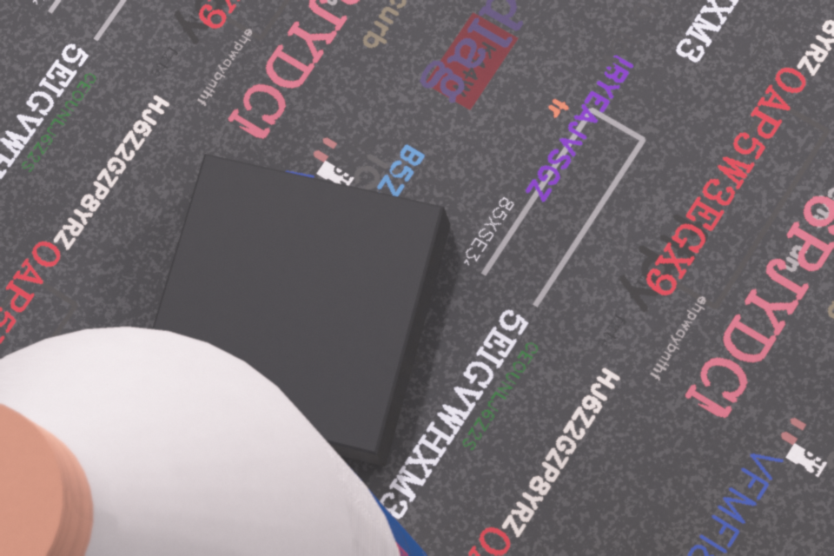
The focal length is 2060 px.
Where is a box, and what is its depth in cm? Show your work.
Position in the image: (309, 292)
Edges: (169, 271), (420, 338)
Apparent size = sqrt((420 - 169)**2 + (338 - 271)**2) = 260 px
Real size ~ 7.6 cm
Depth = focal length * real size / apparent size = 2060 * 7.6 / 260 = 60.2 cm
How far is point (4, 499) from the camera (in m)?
0.286
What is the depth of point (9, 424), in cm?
28.8
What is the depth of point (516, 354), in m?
0.602
